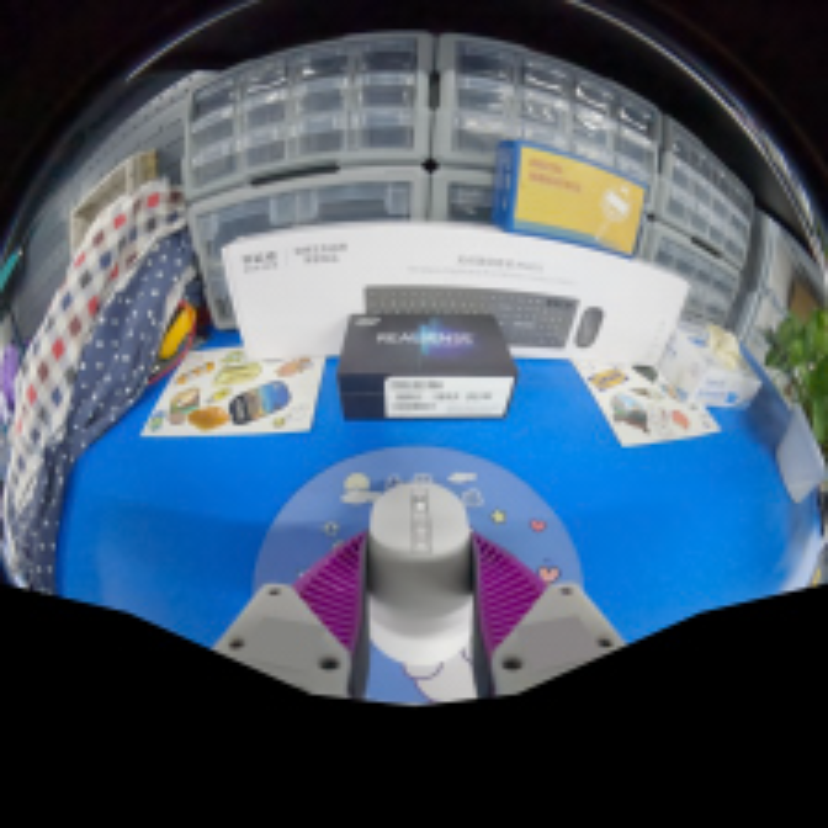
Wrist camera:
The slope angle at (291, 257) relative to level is 88°.
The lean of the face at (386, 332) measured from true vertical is 88°.
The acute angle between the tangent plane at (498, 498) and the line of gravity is 89°.
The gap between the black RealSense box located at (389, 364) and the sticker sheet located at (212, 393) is 3.3 centimetres.
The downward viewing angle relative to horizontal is 46°.
